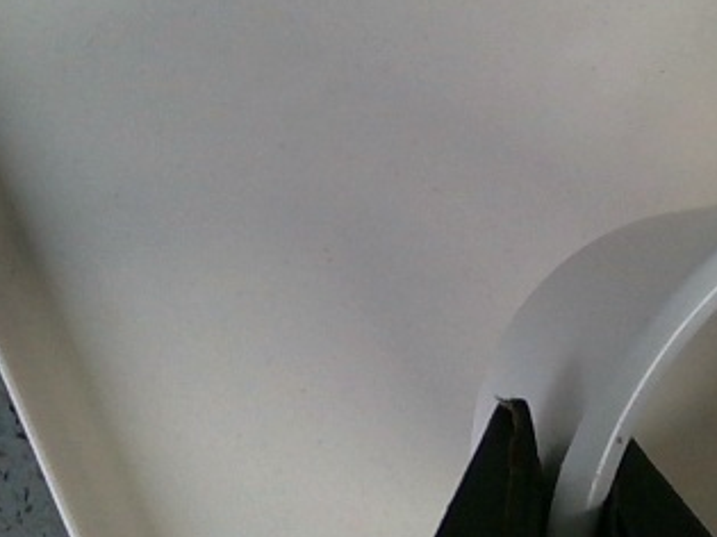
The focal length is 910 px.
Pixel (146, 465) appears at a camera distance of 0.218 m.
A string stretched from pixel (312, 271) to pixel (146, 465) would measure 0.059 m.
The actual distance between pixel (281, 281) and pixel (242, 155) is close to 0.032 m.
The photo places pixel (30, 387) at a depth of 0.212 m.
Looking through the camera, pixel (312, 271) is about 0.220 m away.
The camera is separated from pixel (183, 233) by 0.223 m.
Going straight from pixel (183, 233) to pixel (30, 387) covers 0.048 m.
